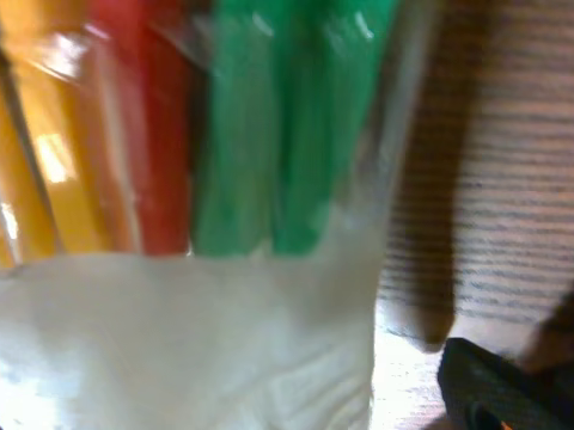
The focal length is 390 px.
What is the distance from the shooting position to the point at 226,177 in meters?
0.070

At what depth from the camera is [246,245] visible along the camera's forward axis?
7.7 centimetres

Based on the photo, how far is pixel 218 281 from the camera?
7.9 cm

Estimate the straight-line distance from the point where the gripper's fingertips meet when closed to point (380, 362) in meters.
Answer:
0.037

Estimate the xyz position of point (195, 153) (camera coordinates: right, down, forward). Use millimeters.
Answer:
(-16, -11, 68)

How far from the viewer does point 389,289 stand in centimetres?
9.5

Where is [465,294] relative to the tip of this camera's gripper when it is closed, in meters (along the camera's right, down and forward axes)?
(0.052, -0.015, 0.003)

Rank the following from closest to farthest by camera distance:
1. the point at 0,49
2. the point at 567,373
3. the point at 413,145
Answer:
the point at 0,49 < the point at 413,145 < the point at 567,373

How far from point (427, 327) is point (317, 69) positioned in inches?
2.80

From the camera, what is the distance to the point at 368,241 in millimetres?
86

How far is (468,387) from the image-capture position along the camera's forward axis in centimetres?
8.7

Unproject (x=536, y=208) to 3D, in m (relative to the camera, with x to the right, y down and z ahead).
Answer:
(0.053, -0.001, 0.088)

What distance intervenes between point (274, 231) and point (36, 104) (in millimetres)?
47

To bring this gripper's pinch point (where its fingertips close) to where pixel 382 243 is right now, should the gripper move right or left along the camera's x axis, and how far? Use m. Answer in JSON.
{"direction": "right", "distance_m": 0.030}

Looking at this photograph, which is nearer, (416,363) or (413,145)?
(413,145)

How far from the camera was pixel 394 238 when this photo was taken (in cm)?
8.7

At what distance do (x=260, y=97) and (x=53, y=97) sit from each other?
0.111 feet

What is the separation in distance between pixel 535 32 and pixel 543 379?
3.68 inches

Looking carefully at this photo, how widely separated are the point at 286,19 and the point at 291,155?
0.022m

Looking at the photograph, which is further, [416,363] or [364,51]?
[416,363]

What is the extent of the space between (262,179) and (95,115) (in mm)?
31

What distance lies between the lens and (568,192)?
0.086 m

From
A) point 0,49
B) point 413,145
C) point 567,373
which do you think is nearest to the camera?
point 0,49

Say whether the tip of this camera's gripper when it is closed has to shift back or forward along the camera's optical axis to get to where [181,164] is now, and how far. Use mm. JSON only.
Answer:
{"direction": "back", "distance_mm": 26}

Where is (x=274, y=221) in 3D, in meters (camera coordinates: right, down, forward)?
(-0.003, 0.001, 0.076)

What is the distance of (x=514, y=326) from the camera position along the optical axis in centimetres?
10.5
